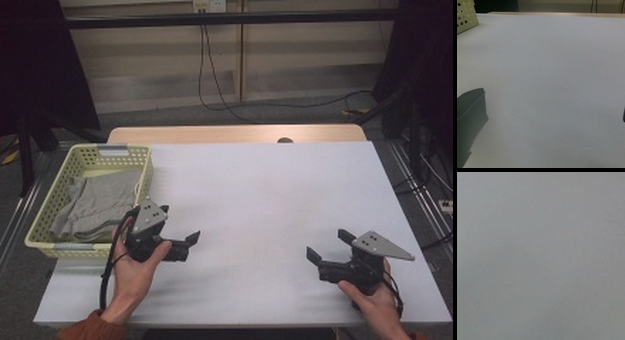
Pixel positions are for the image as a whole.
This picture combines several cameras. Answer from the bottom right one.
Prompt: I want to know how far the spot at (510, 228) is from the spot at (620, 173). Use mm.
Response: About 145 mm.

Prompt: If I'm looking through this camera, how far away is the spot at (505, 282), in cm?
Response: About 22.2 cm.

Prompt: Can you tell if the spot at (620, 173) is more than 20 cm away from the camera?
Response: Yes.

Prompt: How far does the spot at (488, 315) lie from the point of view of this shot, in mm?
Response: About 203 mm.

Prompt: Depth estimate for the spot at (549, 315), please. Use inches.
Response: About 8.0 in.

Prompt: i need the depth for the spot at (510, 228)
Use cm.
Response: About 26.2 cm.

